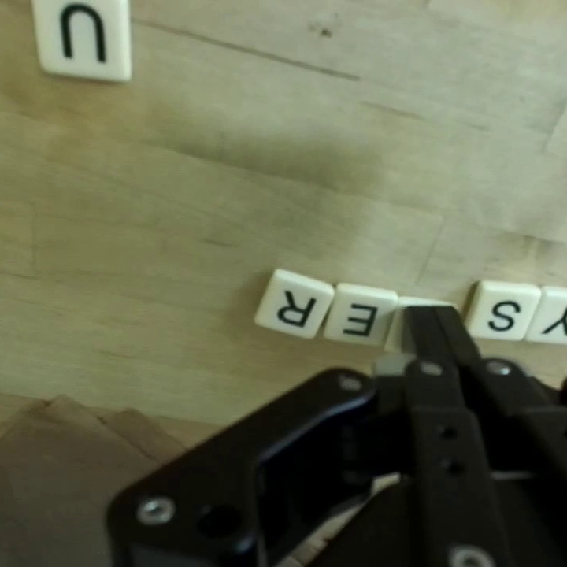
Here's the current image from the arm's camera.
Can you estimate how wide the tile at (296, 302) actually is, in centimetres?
1.9
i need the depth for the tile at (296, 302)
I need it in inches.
6.5
